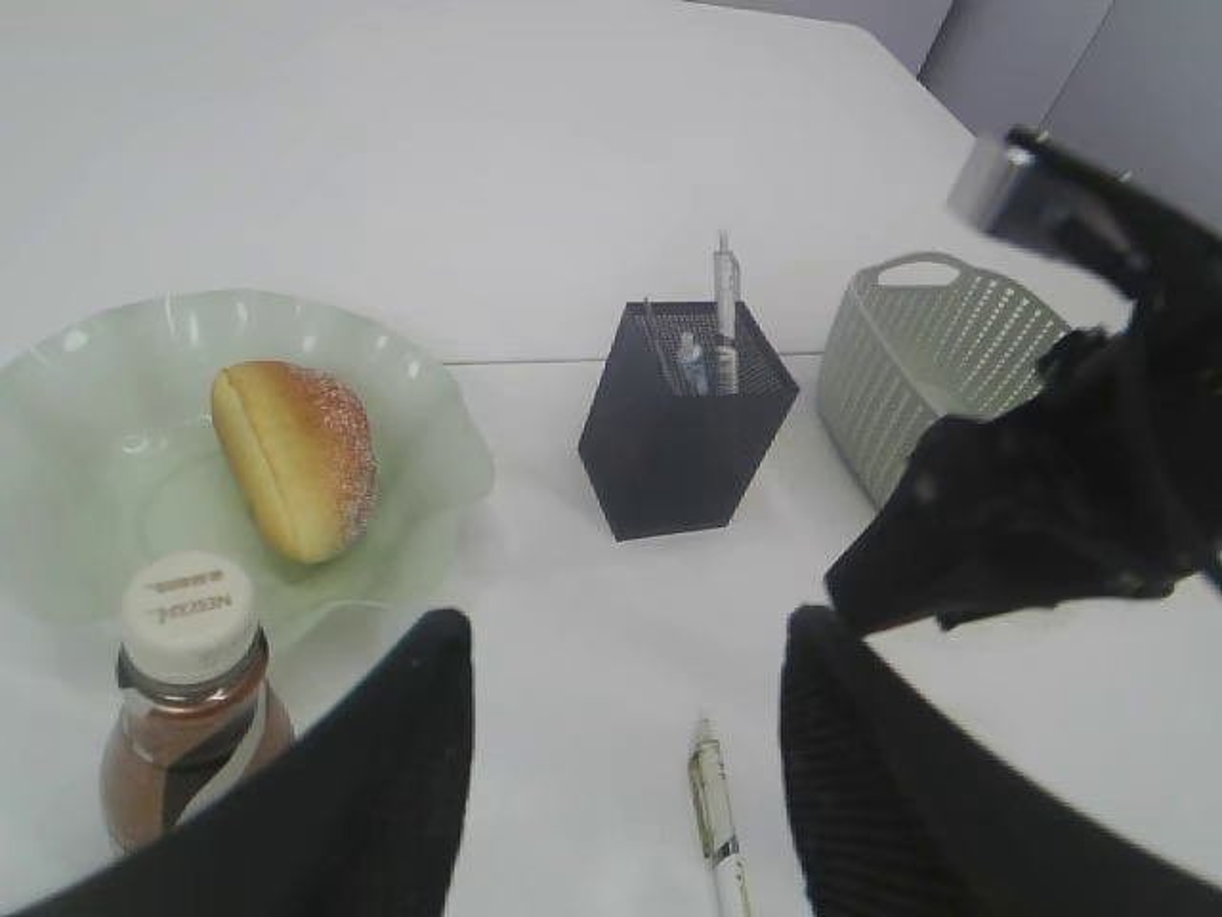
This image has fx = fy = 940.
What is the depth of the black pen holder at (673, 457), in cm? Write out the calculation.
Actual size ≈ 9.6 cm
Opposite edges: (596, 392), (766, 450)
Size in pixels = √((766 - 596)² + (450 - 392)²) = 180 px
Distance = focal length × actual size / size in pixels = 940 × 9.6 / 180 = 50.1 cm
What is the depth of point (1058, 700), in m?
0.509
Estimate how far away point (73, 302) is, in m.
0.532
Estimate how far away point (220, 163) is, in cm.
66.0
